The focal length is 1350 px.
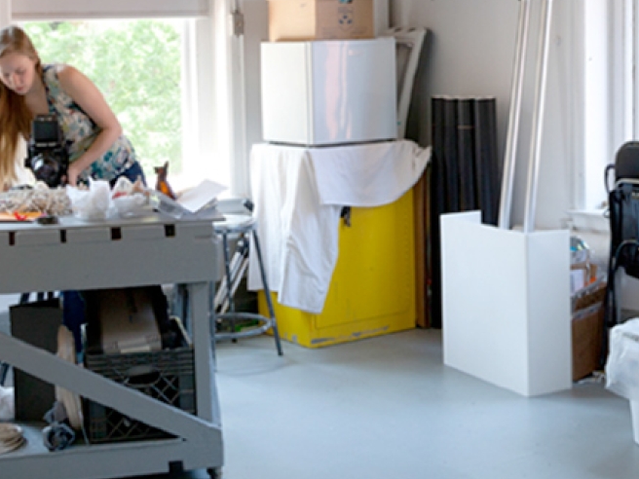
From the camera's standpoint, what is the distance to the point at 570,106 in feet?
19.2

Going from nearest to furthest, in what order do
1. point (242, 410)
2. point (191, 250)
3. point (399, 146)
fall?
point (191, 250)
point (242, 410)
point (399, 146)

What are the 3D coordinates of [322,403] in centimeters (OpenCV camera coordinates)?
(2, 64, 533)

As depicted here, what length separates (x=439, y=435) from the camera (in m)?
4.84

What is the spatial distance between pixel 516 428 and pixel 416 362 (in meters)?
1.07

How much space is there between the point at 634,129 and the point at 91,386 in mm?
2700

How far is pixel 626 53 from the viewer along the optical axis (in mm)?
5771

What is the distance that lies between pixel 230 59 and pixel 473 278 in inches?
72.2

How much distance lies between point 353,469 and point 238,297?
239cm

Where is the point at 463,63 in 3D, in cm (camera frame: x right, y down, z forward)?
(69, -85, 650)

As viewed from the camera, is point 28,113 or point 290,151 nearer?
point 28,113

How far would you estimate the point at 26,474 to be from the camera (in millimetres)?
4380

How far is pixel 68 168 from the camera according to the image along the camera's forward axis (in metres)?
5.03

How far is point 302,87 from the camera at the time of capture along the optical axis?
6.16m

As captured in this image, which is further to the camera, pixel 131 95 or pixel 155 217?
pixel 131 95

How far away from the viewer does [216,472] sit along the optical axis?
15.0 ft

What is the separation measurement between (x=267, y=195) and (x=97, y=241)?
2.08 meters

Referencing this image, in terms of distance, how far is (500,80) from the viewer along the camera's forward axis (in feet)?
20.5

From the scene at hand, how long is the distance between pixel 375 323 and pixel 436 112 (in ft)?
3.45

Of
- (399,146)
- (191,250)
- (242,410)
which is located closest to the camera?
(191,250)

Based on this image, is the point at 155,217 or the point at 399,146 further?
the point at 399,146

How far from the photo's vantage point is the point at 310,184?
20.1 ft

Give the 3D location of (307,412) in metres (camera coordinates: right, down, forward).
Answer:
(-0.04, 0.65, 5.22)
